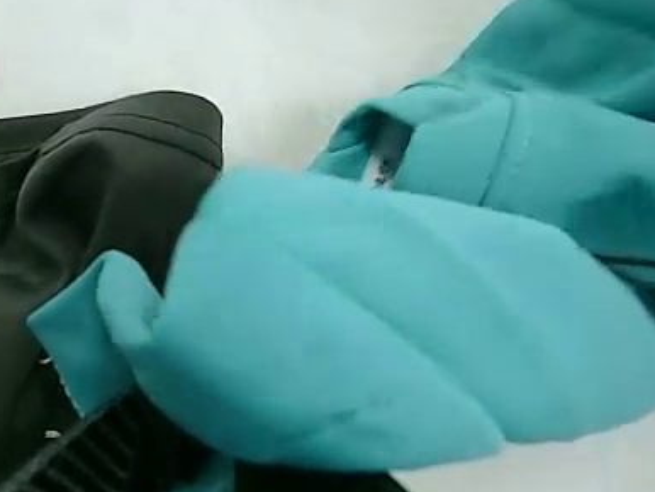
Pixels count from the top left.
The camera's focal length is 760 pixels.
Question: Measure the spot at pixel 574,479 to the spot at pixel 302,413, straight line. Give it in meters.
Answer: 0.164 meters

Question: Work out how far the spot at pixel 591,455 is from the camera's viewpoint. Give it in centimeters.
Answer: 23.6 centimeters

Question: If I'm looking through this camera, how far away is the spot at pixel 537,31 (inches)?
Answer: 7.9 inches

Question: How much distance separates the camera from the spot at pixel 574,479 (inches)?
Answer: 9.3 inches

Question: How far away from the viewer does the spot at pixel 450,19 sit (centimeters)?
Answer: 25.3 centimeters

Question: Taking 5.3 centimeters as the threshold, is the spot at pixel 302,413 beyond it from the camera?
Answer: Yes

